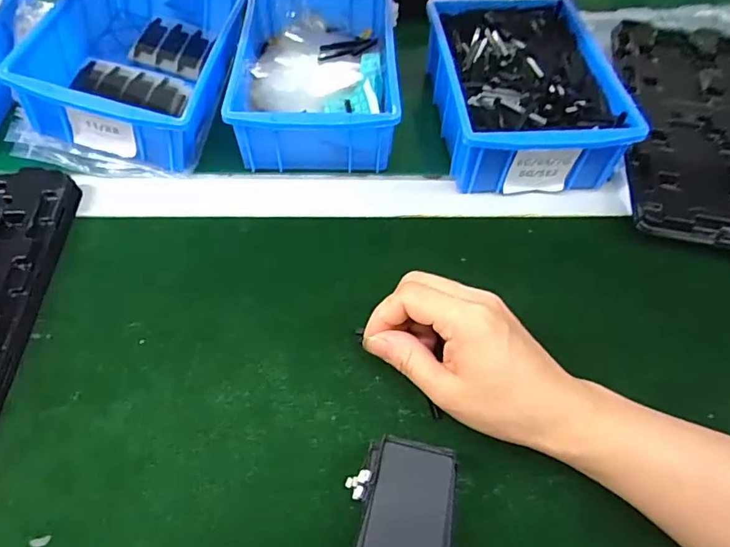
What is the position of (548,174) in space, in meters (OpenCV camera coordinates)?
(0.146, -0.079, 0.397)

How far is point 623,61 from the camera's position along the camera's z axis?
0.49 m

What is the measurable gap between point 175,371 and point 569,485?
0.802 feet

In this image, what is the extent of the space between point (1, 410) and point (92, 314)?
0.250 feet

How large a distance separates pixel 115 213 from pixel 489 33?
357mm

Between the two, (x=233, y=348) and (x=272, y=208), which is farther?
(x=272, y=208)

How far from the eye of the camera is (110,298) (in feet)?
1.13

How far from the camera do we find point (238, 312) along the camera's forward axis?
1.118 feet

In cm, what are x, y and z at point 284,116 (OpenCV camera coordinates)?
(-6.1, -11.8, 37.0)

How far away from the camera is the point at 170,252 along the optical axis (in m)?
0.37

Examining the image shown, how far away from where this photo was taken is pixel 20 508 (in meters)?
0.27

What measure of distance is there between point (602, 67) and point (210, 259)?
0.36 meters

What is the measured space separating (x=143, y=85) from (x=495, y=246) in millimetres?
323

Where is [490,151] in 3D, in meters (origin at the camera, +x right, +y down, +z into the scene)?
(0.093, -0.090, 0.368)

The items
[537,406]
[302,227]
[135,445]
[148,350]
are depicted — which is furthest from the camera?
[302,227]

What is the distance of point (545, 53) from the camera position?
0.43 m

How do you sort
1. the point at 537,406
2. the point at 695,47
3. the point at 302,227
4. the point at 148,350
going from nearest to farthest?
the point at 537,406 → the point at 148,350 → the point at 302,227 → the point at 695,47

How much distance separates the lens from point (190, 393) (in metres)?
0.31

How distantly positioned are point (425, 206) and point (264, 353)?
0.17 metres

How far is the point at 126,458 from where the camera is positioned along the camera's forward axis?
28.6cm

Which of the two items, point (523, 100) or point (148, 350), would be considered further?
point (523, 100)

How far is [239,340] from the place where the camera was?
329mm
